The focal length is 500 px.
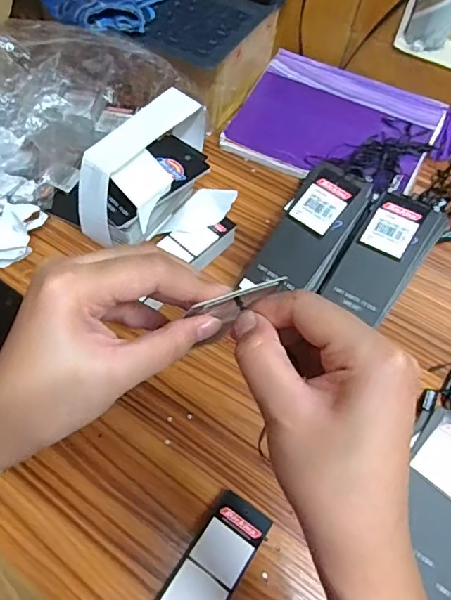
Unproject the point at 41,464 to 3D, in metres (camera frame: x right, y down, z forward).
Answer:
(-0.141, 0.125, 0.370)

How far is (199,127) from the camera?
19.05 inches

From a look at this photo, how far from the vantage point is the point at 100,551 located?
35.3 centimetres

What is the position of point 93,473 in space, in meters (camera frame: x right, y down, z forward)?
(-0.101, 0.132, 0.377)

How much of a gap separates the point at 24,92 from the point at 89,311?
0.391 metres

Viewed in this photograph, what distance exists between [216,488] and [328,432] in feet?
0.690

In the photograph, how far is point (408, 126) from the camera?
567 millimetres

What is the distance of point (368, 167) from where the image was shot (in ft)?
1.763

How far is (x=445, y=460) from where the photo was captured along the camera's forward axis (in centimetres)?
36.8

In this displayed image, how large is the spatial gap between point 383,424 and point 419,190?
0.416 m

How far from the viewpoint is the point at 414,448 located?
0.373 m

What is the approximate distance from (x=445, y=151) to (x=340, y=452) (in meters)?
0.481

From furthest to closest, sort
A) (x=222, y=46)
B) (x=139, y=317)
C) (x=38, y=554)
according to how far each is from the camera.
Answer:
(x=222, y=46) > (x=38, y=554) > (x=139, y=317)

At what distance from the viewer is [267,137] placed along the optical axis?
0.569m

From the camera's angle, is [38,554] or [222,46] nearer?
[38,554]

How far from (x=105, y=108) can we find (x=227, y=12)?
0.158m

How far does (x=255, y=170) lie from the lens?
55.7cm

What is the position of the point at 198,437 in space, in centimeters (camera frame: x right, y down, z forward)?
(-2.3, 10.8, 39.7)

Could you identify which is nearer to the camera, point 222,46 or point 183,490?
point 183,490

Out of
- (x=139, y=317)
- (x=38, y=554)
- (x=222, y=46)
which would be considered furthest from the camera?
(x=222, y=46)

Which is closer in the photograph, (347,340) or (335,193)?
(347,340)

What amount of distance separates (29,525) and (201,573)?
12.6 centimetres

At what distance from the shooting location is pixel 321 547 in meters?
0.196
